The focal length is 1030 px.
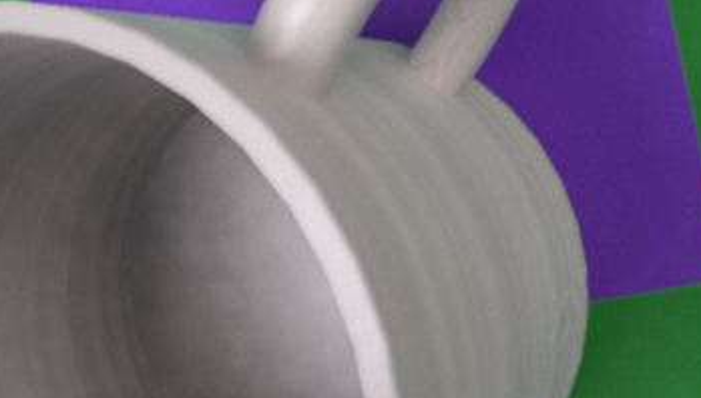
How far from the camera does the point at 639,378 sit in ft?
0.54

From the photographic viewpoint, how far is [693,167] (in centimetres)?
15.8

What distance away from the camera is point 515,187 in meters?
0.14

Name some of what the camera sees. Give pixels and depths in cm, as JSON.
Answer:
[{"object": "mug", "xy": [165, 270], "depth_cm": 19.6}]

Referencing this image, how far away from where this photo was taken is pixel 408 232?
0.350 feet

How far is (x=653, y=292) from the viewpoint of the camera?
0.16m

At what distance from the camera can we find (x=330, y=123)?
108 mm
